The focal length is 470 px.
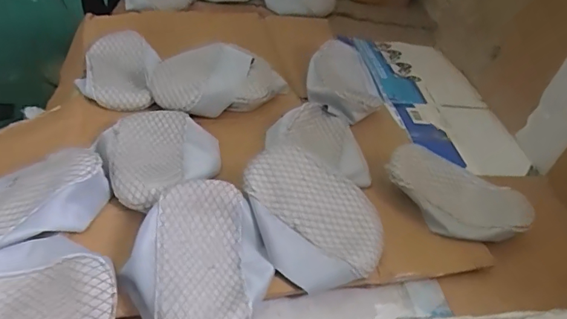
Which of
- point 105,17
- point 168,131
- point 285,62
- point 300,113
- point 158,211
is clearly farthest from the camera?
point 285,62

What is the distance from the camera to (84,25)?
1498 mm

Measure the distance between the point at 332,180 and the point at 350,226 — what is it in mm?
96

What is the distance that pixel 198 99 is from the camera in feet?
3.583

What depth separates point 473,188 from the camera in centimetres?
105.9

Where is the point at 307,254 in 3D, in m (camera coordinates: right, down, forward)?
(0.042, 0.167, 0.828)

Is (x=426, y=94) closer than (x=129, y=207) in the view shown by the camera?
No

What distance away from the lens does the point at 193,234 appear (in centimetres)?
83.1

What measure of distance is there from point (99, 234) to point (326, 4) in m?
1.305

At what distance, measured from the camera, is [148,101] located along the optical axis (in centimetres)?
113.1

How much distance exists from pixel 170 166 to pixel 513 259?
2.354 ft

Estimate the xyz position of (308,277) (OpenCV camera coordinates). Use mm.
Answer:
(43, 203, 814)

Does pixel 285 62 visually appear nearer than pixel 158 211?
No

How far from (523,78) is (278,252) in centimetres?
106.6

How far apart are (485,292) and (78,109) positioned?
0.972 meters

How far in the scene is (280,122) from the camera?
113.3 cm

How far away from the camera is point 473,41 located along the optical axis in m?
1.560

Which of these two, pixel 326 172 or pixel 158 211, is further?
pixel 326 172

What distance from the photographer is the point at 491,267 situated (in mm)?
912

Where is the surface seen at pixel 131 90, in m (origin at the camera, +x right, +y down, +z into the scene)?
(-0.365, -0.166, 1.131)

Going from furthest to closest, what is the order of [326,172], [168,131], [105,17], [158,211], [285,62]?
[285,62], [105,17], [168,131], [326,172], [158,211]

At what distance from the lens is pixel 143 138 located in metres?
1.009

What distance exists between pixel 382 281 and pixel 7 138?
37.46 inches
